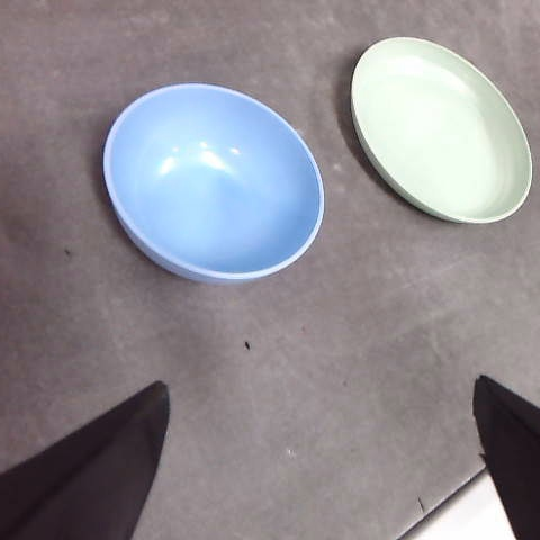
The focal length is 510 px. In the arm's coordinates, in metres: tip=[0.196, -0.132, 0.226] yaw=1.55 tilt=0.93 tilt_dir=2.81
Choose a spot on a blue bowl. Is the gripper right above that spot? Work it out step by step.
Blue bowl: pixel (214, 180)
Spot straight below the gripper: (189, 489)
Error right in the image ~ -0.012 m, after correcting for the viewing angle (in raw pixels, the point is right of the landing spot)
Error up in the image ~ 0.199 m
Image right, in the arm's axes = (cos(yaw), sin(yaw)) = (cos(1.55), sin(1.55)) = (0.021, 1.000)
Image up, in the arm's axes = (-sin(yaw), cos(yaw)) = (-1.000, 0.021)
Move = error right * image right + error up * image up = -0.012 * (0.021, 1.000) + 0.199 * (-1.000, 0.021) = (-0.199, -0.008) m
Goal = tip + move = (0.196, -0.132) + (-0.199, -0.008) = (-0.003, -0.140) m
Distance to move = sqrt((-0.199)**2 + (-0.008)**2) = 0.199 m
Lined up (within 0.02 m)? 0.199 >= 0.02, so no
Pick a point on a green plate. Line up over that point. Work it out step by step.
Green plate: pixel (441, 134)
Spot straight below the gripper: (189, 489)
Error right in the image ~ 0.201 m
Error up in the image ~ 0.328 m
Image right, in the arm's axes = (cos(yaw), sin(yaw)) = (cos(1.55), sin(1.55)) = (0.021, 1.000)
Image up, in the arm's axes = (-sin(yaw), cos(yaw)) = (-1.000, 0.021)
Move = error right * image right + error up * image up = 0.201 * (0.021, 1.000) + 0.328 * (-1.000, 0.021) = (-0.324, 0.208) m
Goal = tip + move = (0.196, -0.132) + (-0.324, 0.208) = (-0.128, 0.076) m
Distance to move = sqrt((-0.324)**2 + 0.208**2) = 0.385 m
Lined up to begin with (within 0.02 m)? 0.385 >= 0.02, so no
